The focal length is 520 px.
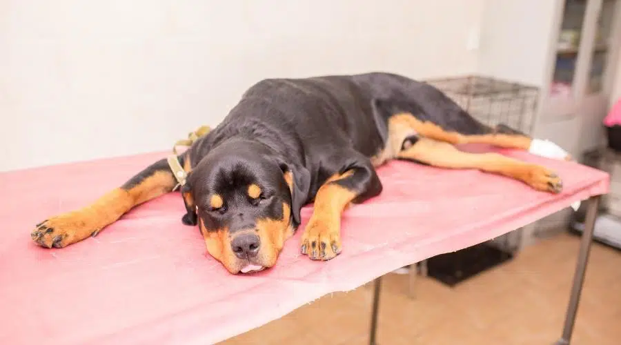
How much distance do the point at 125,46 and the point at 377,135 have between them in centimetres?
106

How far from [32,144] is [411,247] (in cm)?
150

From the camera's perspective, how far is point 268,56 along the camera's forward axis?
2.44m

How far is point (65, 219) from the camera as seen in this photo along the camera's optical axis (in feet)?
4.44

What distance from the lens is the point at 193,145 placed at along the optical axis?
1.71 meters

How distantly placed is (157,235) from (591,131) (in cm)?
300

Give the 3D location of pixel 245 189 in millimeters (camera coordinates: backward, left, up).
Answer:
(-1328, 167, -43)

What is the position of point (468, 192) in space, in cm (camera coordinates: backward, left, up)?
(-171, -52, -7)

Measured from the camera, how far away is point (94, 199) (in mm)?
1626

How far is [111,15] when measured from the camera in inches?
78.7

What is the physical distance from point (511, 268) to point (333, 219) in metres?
1.96

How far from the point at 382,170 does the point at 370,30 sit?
106 centimetres

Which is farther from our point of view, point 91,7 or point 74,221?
point 91,7

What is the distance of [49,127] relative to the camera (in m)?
2.00

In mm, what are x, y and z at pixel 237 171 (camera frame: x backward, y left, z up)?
(-1321, 186, 3)

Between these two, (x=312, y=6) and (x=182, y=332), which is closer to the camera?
(x=182, y=332)

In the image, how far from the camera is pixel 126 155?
2156 millimetres

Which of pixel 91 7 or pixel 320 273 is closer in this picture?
pixel 320 273

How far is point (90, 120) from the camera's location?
6.79ft

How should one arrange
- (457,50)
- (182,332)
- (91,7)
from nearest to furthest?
(182,332) < (91,7) < (457,50)

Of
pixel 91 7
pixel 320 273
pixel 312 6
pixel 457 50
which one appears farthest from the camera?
pixel 457 50

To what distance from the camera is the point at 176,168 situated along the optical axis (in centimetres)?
166

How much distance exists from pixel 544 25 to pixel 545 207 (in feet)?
5.19
